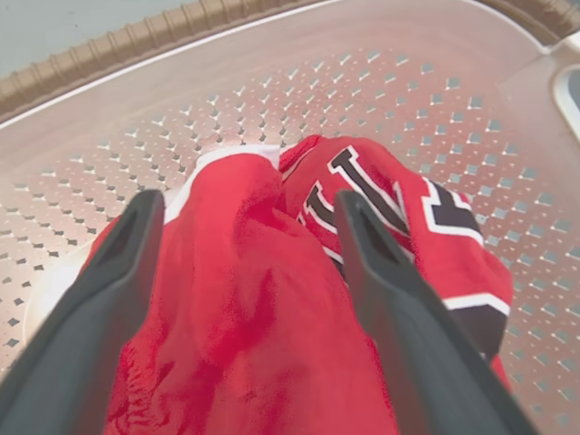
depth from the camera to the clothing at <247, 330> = 14.4 cm
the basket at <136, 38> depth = 13.6 cm
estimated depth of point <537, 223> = 20.9 cm
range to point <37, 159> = 15.9 cm
